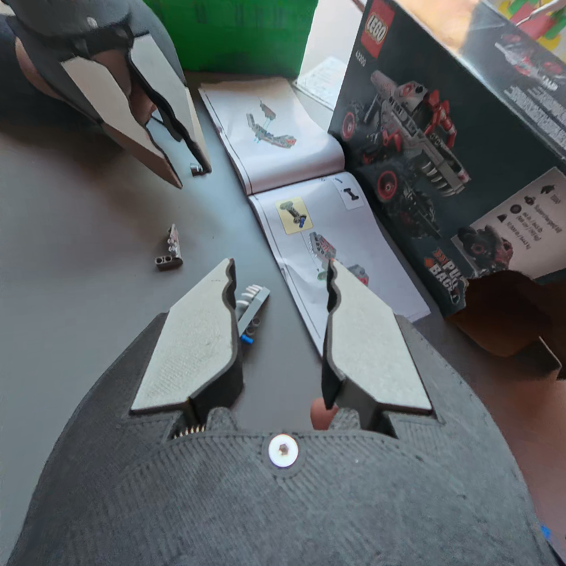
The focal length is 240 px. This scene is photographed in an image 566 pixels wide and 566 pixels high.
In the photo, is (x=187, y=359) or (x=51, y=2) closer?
(x=187, y=359)

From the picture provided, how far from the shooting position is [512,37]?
0.607ft

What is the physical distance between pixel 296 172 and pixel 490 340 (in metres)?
0.260

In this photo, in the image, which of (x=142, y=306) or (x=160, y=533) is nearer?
(x=160, y=533)

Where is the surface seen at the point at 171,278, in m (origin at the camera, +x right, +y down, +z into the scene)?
(-0.105, -0.004, 0.228)

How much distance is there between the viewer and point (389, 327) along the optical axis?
8.7cm

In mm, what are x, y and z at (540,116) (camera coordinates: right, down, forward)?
(157, -102, 149)

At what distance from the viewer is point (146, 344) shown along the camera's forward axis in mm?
78

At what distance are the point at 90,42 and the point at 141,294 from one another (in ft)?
0.623

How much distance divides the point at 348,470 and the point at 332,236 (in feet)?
0.778

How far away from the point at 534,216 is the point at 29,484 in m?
0.376

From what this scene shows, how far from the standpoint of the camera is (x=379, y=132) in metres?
0.237

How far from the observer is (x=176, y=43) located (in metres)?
0.308

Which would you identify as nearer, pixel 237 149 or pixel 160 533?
pixel 160 533

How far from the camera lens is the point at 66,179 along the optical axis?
254 mm

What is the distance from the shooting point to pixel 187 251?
9.48 inches

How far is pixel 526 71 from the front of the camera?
16.7cm
